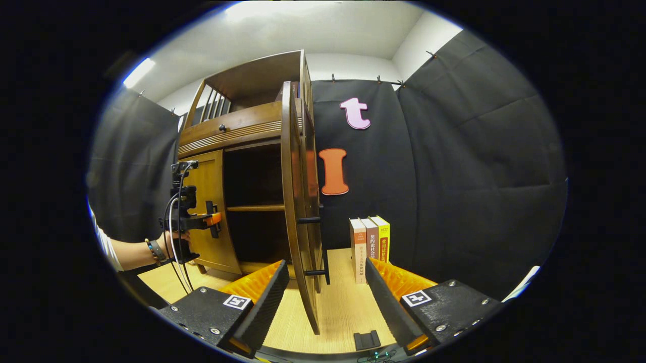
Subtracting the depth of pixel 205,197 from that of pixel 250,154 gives 13.5cm.
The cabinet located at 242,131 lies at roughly 47.7cm from the camera.
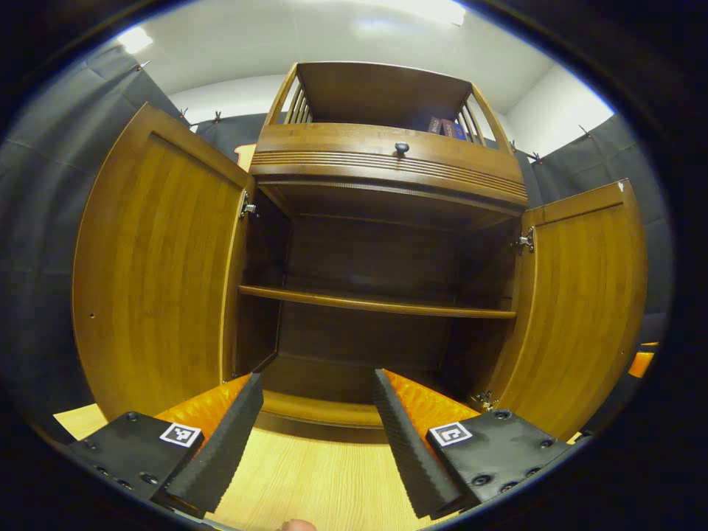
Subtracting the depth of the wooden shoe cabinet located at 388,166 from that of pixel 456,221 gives 17.1cm.
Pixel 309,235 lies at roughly 74.2cm from the camera.
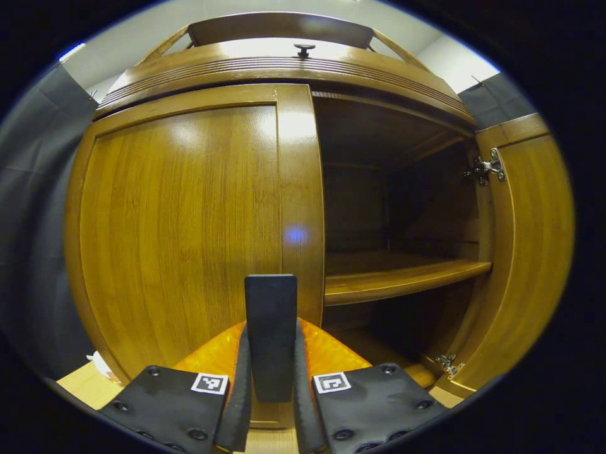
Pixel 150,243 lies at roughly 13.1cm from the camera.
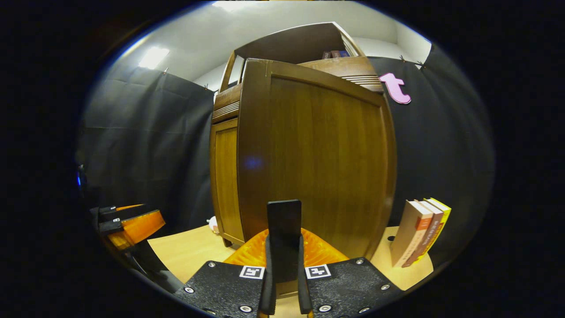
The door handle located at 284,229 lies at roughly 11.7cm from the camera.
